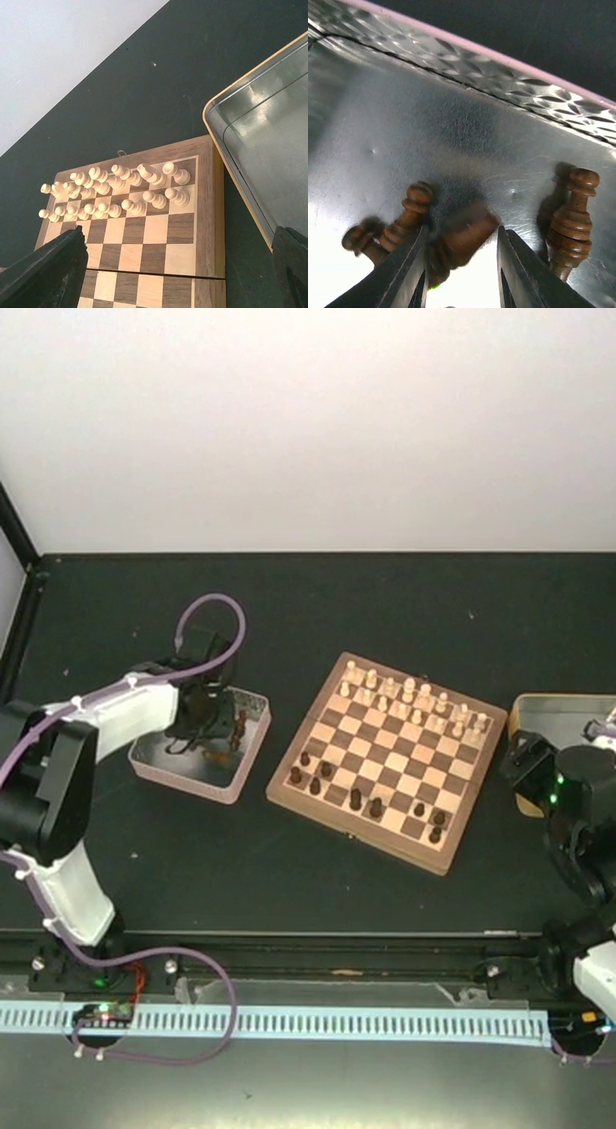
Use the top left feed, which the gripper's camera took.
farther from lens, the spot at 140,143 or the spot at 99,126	The spot at 99,126
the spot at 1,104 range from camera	62 cm
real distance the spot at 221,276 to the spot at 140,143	21 cm
